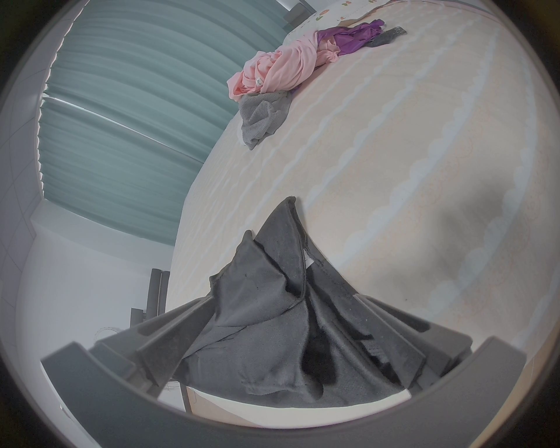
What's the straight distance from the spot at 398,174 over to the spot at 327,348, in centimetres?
15.4 cm
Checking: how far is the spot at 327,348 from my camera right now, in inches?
3.7 in
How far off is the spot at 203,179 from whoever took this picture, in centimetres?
83.2 cm
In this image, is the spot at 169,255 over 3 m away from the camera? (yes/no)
No
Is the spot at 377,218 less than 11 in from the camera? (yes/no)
Yes
